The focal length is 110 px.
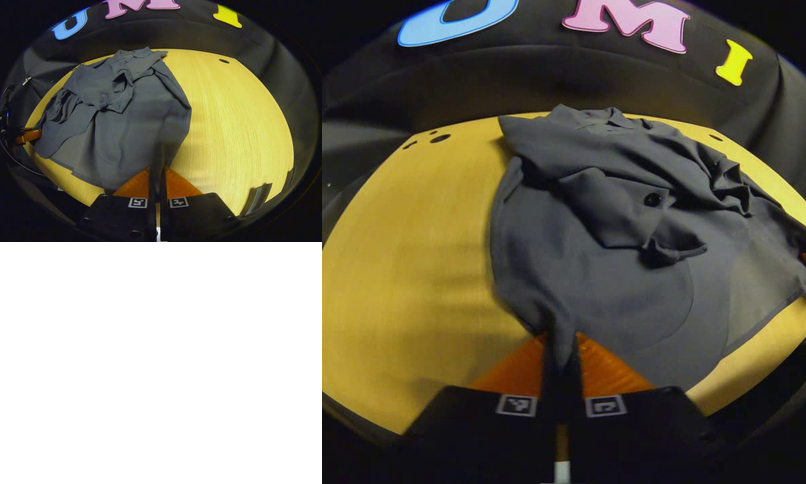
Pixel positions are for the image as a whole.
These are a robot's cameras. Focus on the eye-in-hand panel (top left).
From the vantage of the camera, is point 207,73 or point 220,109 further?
point 207,73

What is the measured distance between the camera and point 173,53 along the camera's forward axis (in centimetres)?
43.1

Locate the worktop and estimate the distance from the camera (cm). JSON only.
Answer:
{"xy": [234, 118], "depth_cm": 18.9}

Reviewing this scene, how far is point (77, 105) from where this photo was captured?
0.747 ft

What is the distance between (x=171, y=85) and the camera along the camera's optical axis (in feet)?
0.757

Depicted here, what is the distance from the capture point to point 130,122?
0.189 meters

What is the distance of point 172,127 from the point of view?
0.180m

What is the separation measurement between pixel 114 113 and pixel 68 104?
0.174 meters

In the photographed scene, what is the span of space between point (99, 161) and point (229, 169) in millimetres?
212

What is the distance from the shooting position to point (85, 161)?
134 millimetres

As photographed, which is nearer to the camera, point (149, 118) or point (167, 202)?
point (167, 202)

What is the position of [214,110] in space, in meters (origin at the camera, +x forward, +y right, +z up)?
(0.202, 0.111, 0.024)

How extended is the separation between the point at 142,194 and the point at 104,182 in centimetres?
8.9

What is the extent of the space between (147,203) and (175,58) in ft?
1.611

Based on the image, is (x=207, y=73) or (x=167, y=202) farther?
(x=207, y=73)

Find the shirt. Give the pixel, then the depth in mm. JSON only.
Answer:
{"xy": [127, 127], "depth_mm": 182}

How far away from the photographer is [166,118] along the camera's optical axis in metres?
0.192

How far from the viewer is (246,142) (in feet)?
0.500

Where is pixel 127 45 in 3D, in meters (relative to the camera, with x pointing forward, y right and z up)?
(0.470, -0.191, 0.516)
